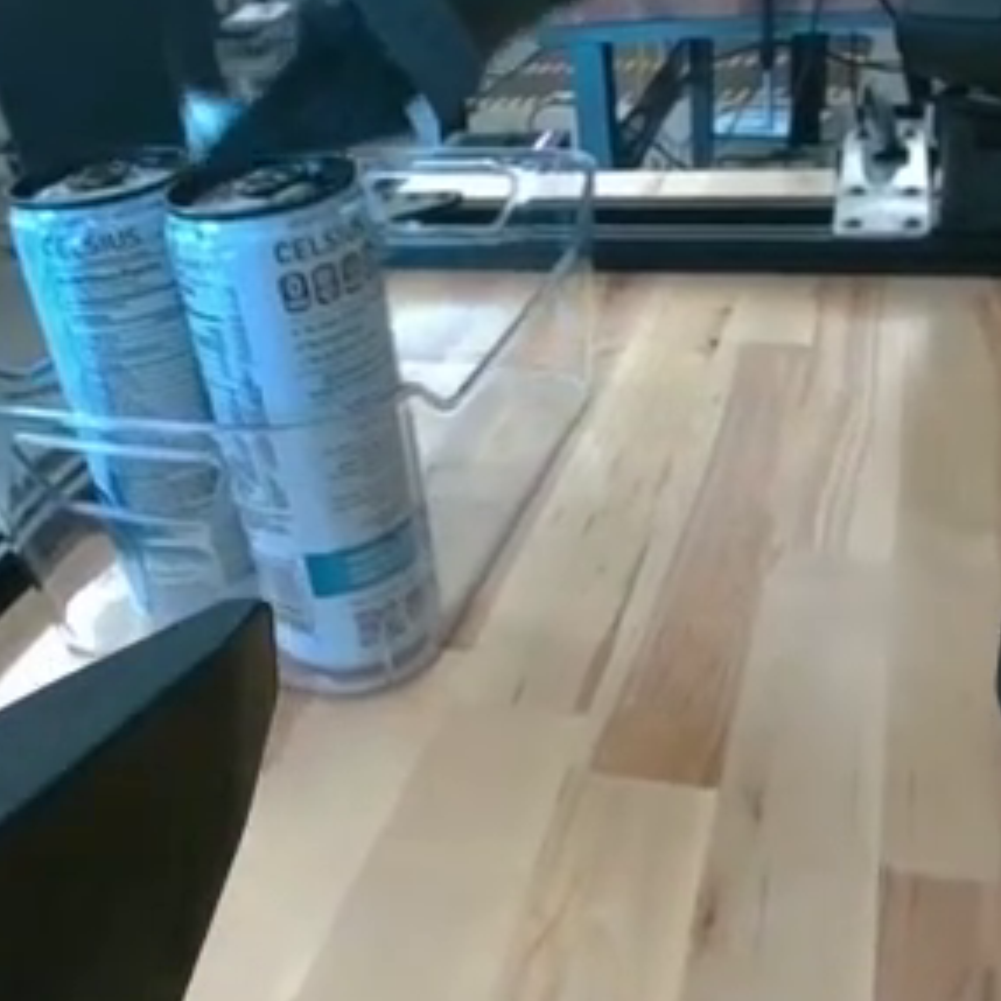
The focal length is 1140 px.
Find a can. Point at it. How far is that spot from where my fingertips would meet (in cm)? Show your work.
Where the fingertips would meet: pixel (655, 655), depth ≈ 11.0 cm
Can: pixel (274, 236), depth ≈ 30.1 cm
Ahead = object depth - fingertip depth = 30.1 - 11.0 = 19.1 cm
Right of the fingertips ≈ -8.3 cm
Down from the fingertips ≈ -7.8 cm
Total distance = √(ahead² + right² + down²) = √(19.1² + (-8.3)² + (-7.8)²) = 22.2 cm
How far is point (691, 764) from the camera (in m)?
0.328
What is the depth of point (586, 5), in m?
1.592
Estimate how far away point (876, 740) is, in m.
0.329
